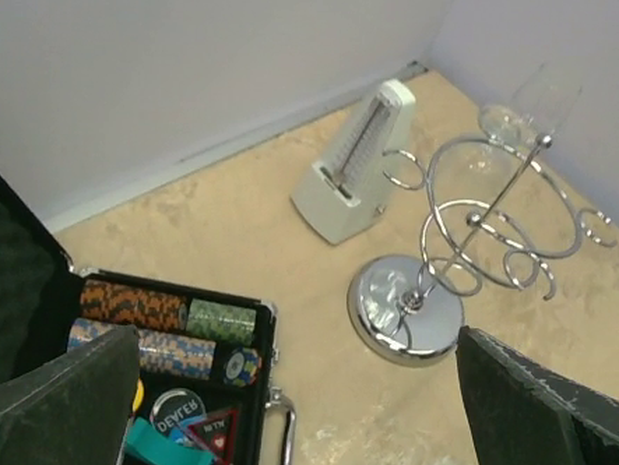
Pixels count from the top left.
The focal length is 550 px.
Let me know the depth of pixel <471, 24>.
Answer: Maybe 0.946m.
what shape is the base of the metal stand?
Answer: It's round, like a disc.
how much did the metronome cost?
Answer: Can't tell from the photo.
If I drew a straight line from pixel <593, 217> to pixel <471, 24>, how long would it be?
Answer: Somewhere around 0.389m.
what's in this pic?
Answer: A wrist or gripper camera view of a tan surface with an open case of poker chips, a white metronome, a shiny metal stand with curled loops, and clear glassware near the wall.
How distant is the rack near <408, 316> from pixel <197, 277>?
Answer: About 0.250m, straight-line.
